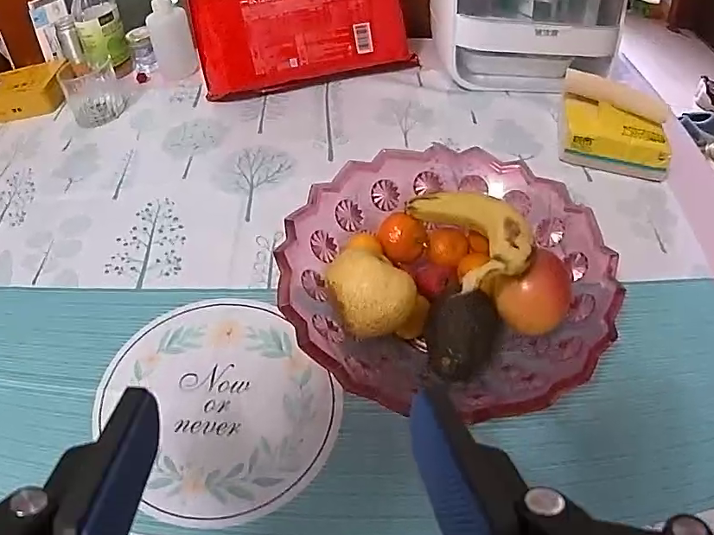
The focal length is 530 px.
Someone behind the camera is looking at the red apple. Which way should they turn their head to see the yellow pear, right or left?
left
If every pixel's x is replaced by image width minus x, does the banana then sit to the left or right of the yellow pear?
left
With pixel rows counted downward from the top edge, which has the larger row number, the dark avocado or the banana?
the dark avocado
